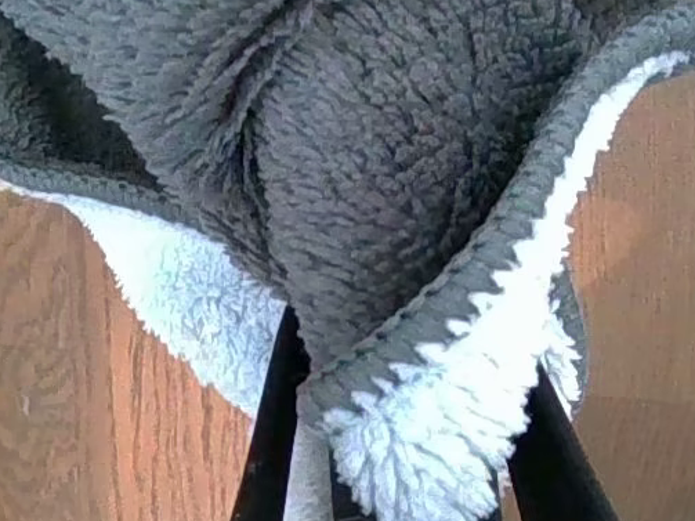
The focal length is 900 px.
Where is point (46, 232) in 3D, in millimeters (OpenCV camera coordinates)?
(-159, -14, 471)

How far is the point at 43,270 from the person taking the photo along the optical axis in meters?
0.477

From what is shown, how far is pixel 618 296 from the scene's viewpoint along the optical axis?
49.1cm

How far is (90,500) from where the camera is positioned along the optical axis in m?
0.525

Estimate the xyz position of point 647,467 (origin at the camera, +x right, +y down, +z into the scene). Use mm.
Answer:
(174, 122, 526)

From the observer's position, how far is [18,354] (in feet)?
1.614

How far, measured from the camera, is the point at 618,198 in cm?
47.4

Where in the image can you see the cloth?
(347,68)

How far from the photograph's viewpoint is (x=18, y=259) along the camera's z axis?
0.475 meters

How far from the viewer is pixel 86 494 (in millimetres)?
523

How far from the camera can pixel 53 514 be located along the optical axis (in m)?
0.527
